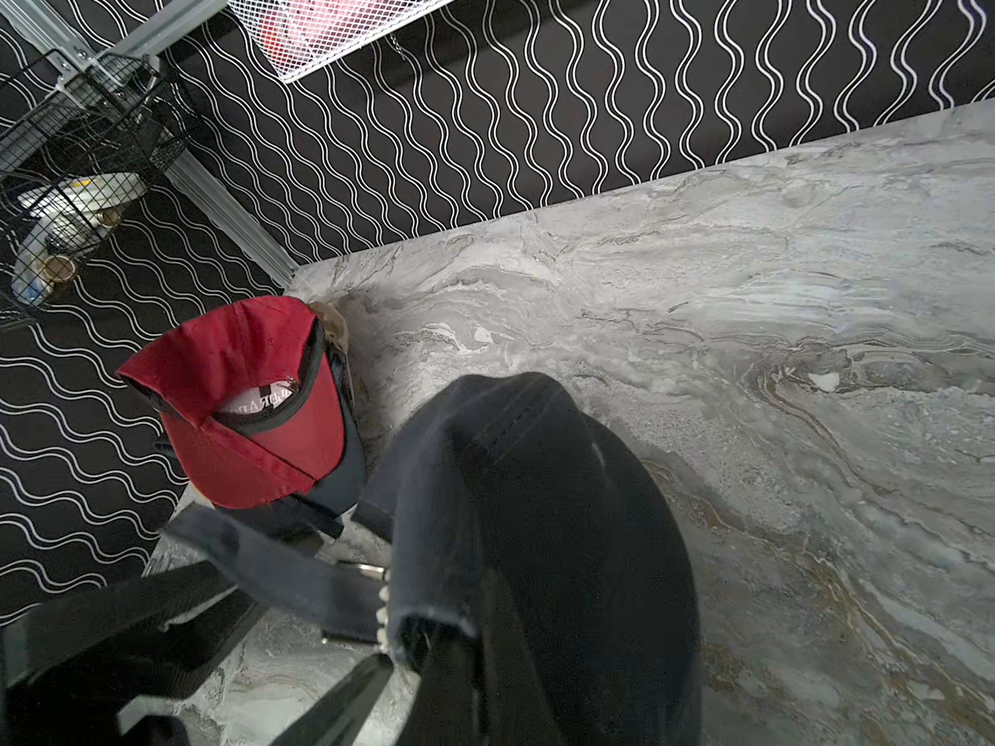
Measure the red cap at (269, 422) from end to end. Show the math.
Real span ≈ 22.4 cm
Edges: (198, 317), (312, 485)
Apparent span = √((312 − 198)² + (485 − 317)²) = 203 px
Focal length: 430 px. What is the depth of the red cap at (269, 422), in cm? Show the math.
Distance = focal length × real span / apparent span = 430 × 22.4 / 203 = 47.4 cm
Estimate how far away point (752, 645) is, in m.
0.305
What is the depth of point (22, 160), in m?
0.561
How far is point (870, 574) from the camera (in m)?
0.301
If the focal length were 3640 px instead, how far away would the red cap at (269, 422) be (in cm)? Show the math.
Distance = focal length × real span / apparent span = 3640 × 22.4 / 203 = 401.7 cm
